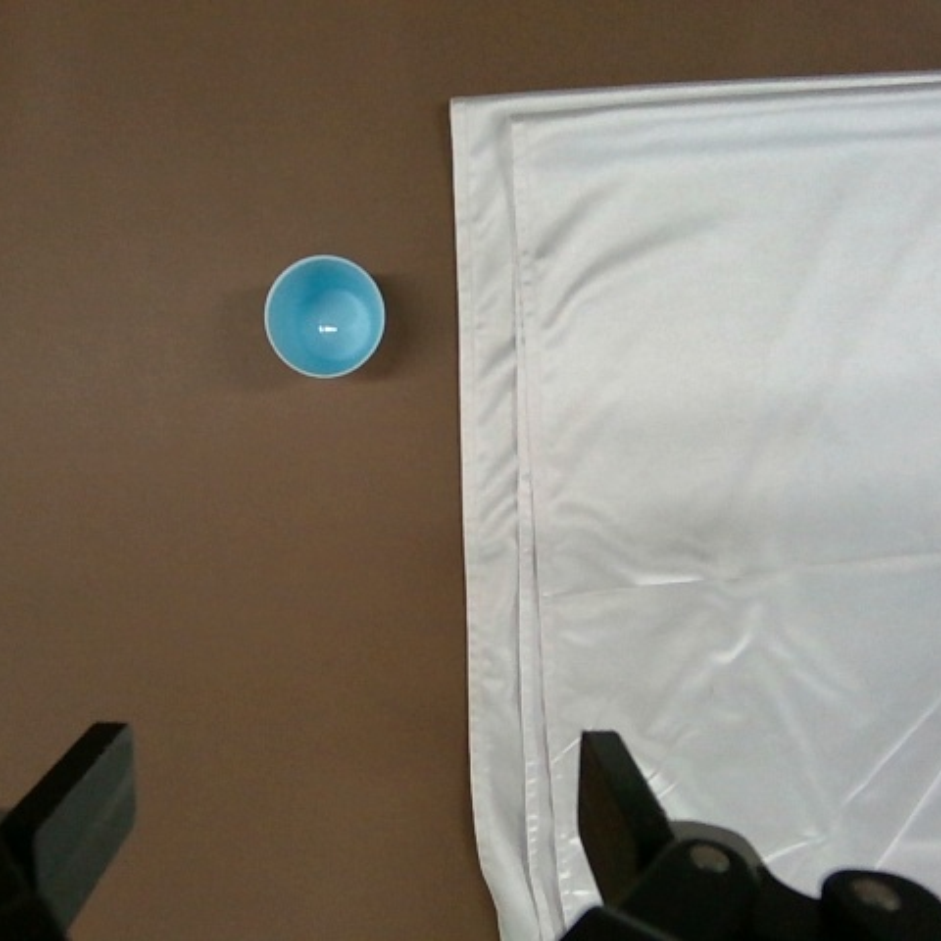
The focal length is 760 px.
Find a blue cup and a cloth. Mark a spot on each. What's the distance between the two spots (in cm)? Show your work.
Blue cup: at (324, 304), depth: about 56.0 cm
Cloth: at (745, 308), depth: about 56.3 cm
Difference across the image: about 31.3 cm
Depth difference = 56.3 - 56.0 = 0.3 cm
Straight-line distance = sqrt(difference across the image^2 + depth difference^2) = sqrt(31.3^2 + 0.3^2) = 31.3 cm
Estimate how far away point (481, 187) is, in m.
0.550
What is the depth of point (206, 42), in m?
0.537
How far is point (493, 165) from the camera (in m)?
0.548
